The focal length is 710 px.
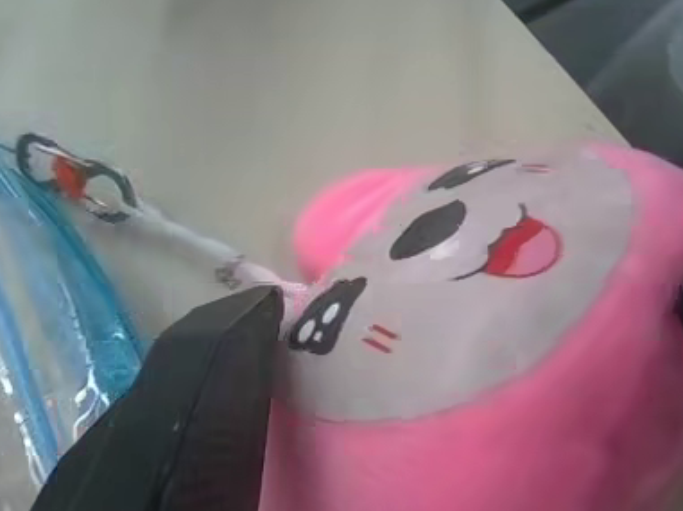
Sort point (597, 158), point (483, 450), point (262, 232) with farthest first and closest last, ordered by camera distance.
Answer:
point (262, 232)
point (597, 158)
point (483, 450)

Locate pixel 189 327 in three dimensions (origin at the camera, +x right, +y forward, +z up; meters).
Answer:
(-0.017, 0.083, -0.008)

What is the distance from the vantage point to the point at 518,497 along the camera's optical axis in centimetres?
7.8

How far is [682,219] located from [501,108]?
3.52 inches

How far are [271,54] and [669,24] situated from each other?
0.231 m

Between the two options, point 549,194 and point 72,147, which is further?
point 72,147

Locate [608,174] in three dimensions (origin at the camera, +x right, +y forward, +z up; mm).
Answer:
(39, 102, 12)

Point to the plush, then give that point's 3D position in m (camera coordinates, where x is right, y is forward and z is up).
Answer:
(493, 418), at (0.017, 0.079, -0.018)

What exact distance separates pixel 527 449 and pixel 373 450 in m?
0.019

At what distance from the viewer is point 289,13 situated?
20.5 centimetres

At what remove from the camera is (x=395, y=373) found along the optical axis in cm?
8.7

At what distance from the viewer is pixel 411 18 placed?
19.6 centimetres

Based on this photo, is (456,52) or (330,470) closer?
(330,470)

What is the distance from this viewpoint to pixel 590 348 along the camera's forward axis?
82 millimetres

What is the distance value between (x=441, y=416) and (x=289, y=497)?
0.026 meters

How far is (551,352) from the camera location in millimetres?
81

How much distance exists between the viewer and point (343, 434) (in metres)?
0.089

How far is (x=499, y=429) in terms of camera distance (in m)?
0.078
